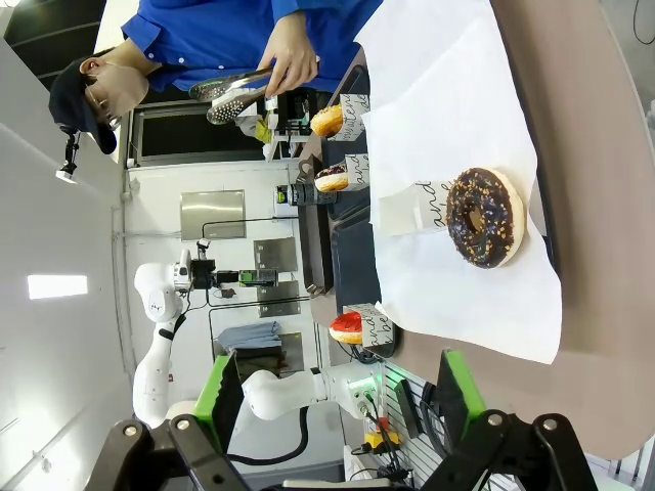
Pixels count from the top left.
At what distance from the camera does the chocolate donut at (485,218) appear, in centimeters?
29.3 centimeters
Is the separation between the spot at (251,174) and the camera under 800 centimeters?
Yep
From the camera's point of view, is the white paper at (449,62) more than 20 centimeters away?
Yep
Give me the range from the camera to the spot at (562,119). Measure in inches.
9.3 inches
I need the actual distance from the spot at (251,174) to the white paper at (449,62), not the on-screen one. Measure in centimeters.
317.4 centimeters
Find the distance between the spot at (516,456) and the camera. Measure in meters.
0.082 meters
